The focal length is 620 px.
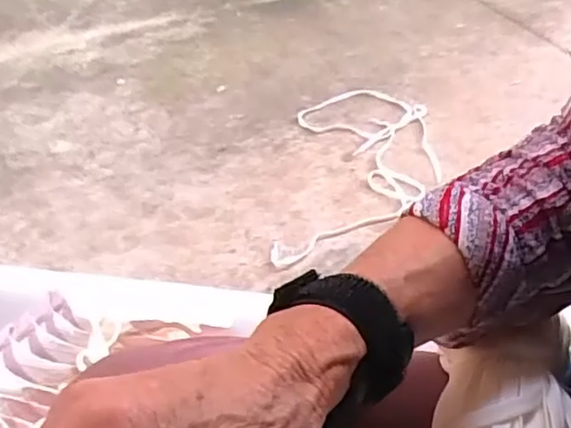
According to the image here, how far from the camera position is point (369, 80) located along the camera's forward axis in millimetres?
1589

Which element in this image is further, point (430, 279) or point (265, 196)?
point (265, 196)

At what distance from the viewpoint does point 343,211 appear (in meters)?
1.17

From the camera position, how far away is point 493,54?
1637mm

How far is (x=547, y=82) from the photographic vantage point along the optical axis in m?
1.47

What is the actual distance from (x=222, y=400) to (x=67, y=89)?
1657 millimetres

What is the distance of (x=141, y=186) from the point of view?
1304mm

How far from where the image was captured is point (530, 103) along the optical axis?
4.499ft

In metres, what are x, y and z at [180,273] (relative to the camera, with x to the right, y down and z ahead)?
(-0.173, 0.102, 1.083)

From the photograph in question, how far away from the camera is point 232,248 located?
1.12 metres

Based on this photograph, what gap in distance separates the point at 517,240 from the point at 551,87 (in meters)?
1.31

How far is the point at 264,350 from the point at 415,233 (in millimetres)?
91

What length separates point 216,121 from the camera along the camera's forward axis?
4.953ft

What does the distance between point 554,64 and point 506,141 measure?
0.43 metres

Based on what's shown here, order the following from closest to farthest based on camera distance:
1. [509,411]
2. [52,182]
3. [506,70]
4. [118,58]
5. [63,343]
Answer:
[509,411], [63,343], [52,182], [506,70], [118,58]

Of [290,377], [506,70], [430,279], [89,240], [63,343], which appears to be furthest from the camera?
[506,70]

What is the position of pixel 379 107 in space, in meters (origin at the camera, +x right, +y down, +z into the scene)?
(0.225, -0.251, 1.456)

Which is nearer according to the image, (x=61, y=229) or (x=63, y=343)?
(x=63, y=343)

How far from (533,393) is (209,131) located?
1258 millimetres

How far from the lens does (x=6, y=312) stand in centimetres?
99.9

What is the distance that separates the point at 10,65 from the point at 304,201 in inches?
44.87

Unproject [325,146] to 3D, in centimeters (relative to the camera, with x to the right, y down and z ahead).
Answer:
(9.1, -14.7, 135.3)

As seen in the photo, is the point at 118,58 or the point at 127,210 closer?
the point at 127,210
